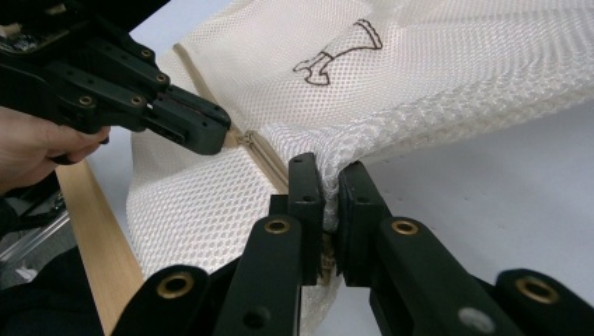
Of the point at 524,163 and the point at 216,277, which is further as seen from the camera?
the point at 524,163

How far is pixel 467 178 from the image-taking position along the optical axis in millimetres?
209

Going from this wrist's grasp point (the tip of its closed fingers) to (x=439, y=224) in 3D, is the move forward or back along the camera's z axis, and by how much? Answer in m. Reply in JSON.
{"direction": "forward", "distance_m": 0.088}

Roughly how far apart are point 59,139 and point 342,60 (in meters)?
0.208

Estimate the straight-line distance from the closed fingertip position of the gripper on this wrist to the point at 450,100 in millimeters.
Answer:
74

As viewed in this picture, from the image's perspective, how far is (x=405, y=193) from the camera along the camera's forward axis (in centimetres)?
21.7

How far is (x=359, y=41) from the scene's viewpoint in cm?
25.9

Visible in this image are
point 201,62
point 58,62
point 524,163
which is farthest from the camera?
point 201,62

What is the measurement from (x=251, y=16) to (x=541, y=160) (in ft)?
0.941

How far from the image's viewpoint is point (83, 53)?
168 mm

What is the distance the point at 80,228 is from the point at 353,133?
30.6cm

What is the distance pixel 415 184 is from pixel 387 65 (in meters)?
0.098

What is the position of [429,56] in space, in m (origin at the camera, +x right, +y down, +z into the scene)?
(0.104, -0.087, 0.235)

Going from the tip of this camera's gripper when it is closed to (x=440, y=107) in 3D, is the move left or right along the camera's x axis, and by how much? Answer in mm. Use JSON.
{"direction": "right", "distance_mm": 53}

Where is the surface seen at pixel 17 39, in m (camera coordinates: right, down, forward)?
(-0.134, -0.062, 0.146)

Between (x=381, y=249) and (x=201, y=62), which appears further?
(x=201, y=62)

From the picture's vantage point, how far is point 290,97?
0.816ft

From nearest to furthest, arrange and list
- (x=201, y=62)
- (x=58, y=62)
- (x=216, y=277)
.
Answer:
(x=216, y=277) → (x=58, y=62) → (x=201, y=62)

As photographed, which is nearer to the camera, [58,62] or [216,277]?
[216,277]

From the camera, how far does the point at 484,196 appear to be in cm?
20.0

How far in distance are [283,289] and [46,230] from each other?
56.27 inches

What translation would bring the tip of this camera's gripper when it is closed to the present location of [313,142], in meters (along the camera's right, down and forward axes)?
(-0.001, -0.020, 0.022)

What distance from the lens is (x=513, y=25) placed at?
223 millimetres

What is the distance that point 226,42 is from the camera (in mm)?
315

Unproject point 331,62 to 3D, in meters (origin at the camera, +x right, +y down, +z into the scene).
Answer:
(0.030, -0.091, 0.258)

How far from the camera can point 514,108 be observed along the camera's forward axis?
5.47 inches

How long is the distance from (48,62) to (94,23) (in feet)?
0.131
